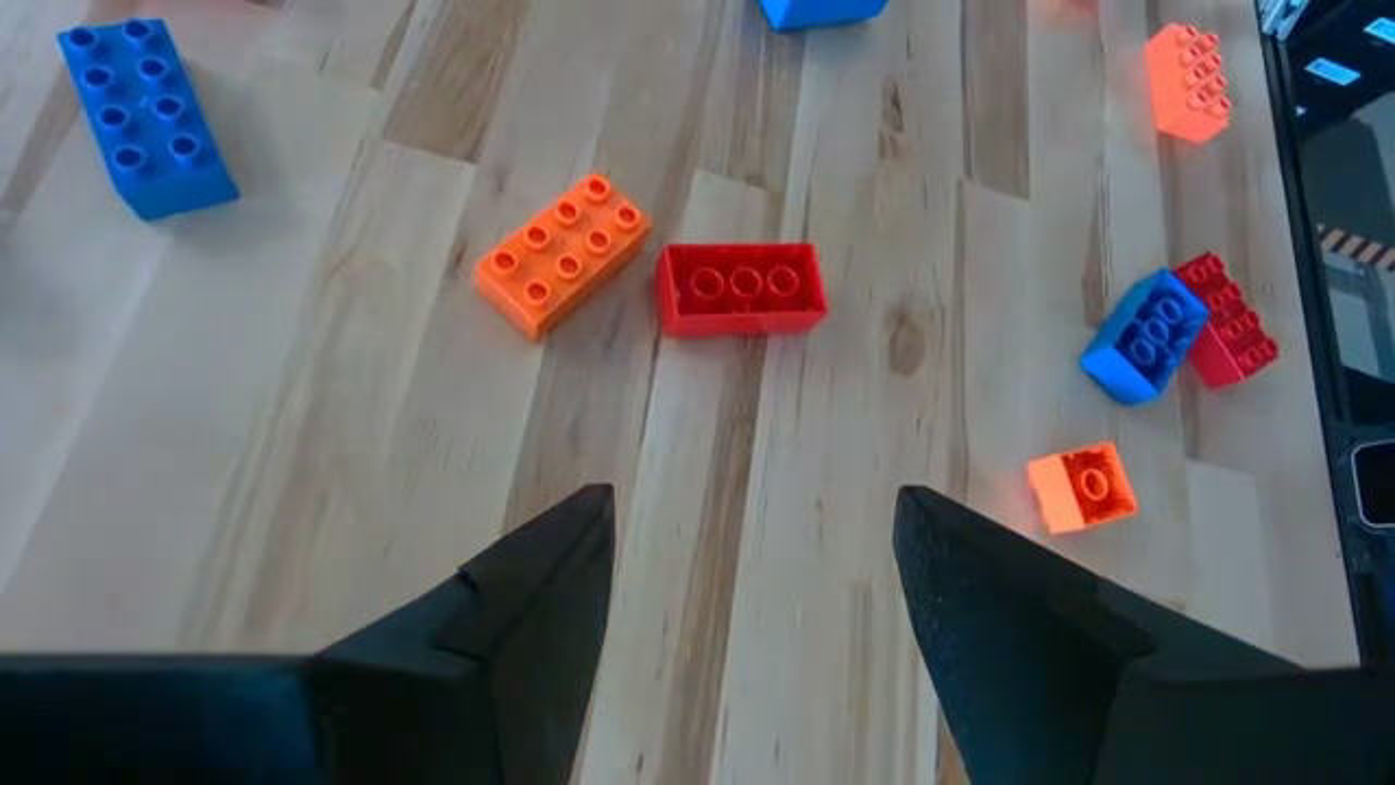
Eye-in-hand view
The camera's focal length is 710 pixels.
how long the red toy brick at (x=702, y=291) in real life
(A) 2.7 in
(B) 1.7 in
(A) 2.7 in

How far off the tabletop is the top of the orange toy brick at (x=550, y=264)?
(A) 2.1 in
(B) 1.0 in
(B) 1.0 in

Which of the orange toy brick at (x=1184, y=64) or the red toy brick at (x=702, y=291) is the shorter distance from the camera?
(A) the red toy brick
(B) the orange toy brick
(A) the red toy brick

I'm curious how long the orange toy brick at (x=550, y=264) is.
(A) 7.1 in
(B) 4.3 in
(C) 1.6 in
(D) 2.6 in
(D) 2.6 in

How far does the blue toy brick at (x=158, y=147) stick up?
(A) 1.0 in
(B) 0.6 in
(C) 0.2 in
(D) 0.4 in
(A) 1.0 in

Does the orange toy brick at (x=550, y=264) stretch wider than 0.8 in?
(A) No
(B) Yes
(B) Yes

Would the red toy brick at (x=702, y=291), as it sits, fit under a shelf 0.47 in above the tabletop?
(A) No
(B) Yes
(A) No

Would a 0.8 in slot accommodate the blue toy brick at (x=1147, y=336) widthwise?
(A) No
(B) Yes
(A) No

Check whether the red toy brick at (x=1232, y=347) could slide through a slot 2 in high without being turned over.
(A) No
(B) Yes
(B) Yes

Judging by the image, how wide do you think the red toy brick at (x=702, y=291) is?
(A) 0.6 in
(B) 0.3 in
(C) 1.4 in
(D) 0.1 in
(C) 1.4 in

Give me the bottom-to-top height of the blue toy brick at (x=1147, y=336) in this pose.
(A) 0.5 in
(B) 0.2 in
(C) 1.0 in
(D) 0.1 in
(C) 1.0 in

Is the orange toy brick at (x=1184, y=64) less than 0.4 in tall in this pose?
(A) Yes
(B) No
(B) No

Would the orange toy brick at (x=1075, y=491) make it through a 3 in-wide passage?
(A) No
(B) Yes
(B) Yes

